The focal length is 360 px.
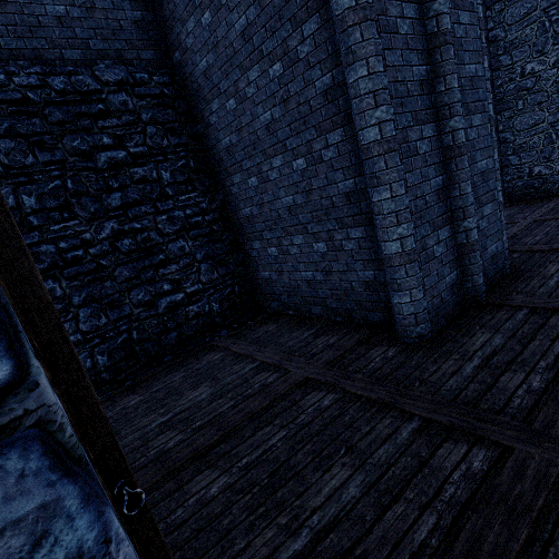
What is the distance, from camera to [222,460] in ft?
12.6

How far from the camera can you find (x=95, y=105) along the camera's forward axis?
7049mm

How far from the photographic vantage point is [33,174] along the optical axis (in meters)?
6.41

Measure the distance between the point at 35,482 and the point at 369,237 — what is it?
5.33 metres

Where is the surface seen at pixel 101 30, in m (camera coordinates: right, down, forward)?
(-3.58, -5.00, 7.49)

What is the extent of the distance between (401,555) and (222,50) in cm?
785

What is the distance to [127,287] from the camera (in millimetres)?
7121

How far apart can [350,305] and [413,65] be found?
12.4 feet

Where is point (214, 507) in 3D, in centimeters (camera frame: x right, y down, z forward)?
(-61, 214, 324)

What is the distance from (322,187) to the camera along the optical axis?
6.09 meters

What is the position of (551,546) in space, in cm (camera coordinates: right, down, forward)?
(174, 171, 217)

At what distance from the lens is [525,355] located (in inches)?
165

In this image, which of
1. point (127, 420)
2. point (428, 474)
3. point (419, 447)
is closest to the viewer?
point (428, 474)

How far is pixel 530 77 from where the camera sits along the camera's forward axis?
40.7 feet

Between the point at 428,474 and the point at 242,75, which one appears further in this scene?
the point at 242,75

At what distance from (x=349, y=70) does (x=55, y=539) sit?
5125 millimetres

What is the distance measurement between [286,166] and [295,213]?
85 centimetres

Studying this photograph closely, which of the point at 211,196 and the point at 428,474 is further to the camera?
the point at 211,196

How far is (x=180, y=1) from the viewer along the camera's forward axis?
24.0 ft

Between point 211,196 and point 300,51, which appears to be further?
point 211,196

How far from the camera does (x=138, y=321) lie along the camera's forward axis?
7.24m

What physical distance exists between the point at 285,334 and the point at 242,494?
384cm

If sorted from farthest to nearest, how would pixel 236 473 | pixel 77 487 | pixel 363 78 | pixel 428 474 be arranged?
pixel 363 78, pixel 236 473, pixel 428 474, pixel 77 487
